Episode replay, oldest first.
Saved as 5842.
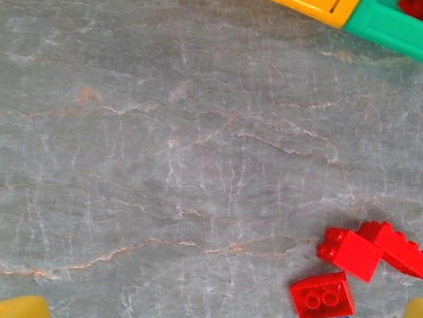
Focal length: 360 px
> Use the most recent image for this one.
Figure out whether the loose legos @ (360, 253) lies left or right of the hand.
Right.
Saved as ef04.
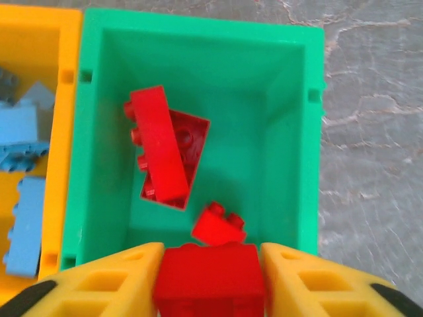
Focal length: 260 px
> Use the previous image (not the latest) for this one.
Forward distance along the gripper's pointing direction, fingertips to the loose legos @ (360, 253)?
7.0 inches.
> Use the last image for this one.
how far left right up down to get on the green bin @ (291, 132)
Right: 1.7 inches; up: 0.9 inches.
